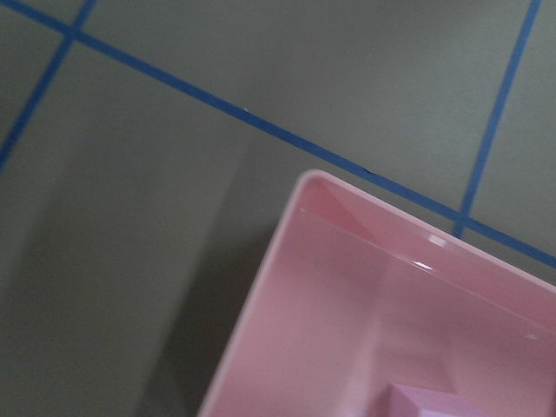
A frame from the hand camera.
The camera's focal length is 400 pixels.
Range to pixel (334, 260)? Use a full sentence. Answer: From the look of it, pixel (334, 260) is 14.4 in from the camera.
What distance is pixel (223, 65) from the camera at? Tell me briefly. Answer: From the lens, pixel (223, 65) is about 15.5 in away.
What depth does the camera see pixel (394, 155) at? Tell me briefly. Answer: The photo places pixel (394, 155) at a depth of 15.2 in.
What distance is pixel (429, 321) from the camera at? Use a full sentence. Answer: From the look of it, pixel (429, 321) is 14.2 in from the camera.
